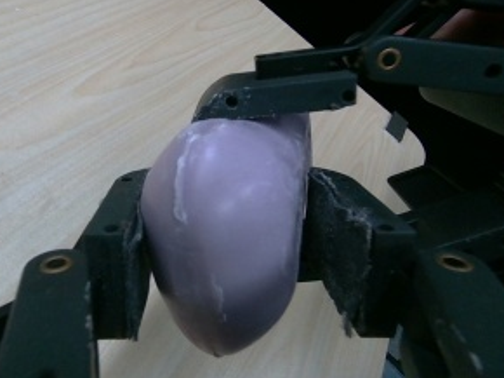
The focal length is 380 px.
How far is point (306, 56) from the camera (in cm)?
9.8
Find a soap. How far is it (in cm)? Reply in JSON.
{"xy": [223, 204], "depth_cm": 7.2}
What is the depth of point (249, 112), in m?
0.08
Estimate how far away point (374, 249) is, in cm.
6.9
